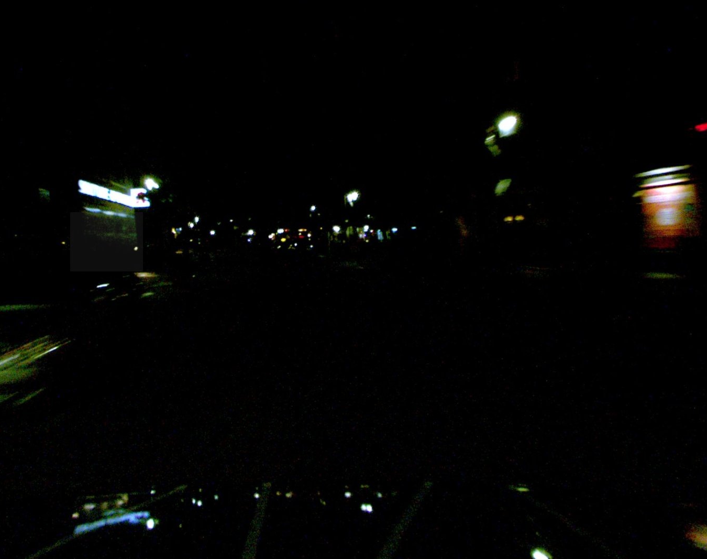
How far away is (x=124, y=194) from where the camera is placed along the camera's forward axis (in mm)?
22189

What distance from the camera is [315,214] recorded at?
1688 inches

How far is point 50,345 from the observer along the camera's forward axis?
3.99 meters

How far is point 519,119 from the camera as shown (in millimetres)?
21845

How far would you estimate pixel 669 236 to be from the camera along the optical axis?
54.8ft

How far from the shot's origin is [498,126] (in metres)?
21.0

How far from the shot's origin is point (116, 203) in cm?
2079
